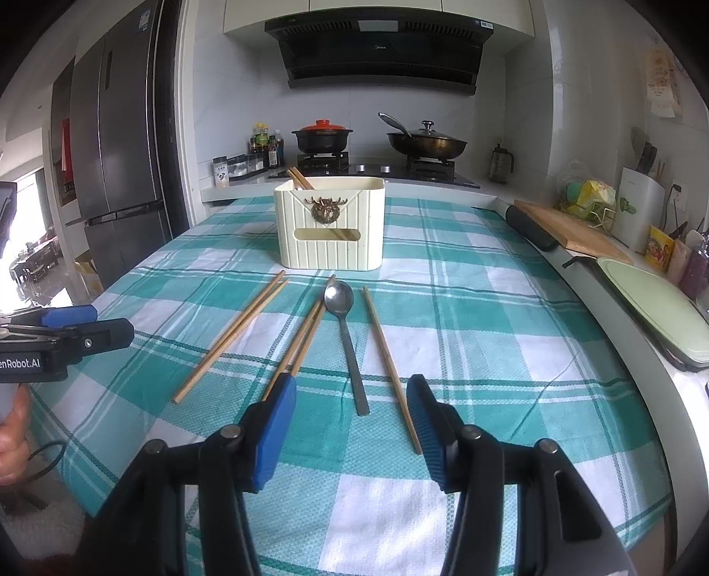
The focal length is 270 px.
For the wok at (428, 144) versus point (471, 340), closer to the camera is point (471, 340).
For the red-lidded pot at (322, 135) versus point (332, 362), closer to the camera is point (332, 362).
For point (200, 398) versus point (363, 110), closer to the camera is point (200, 398).
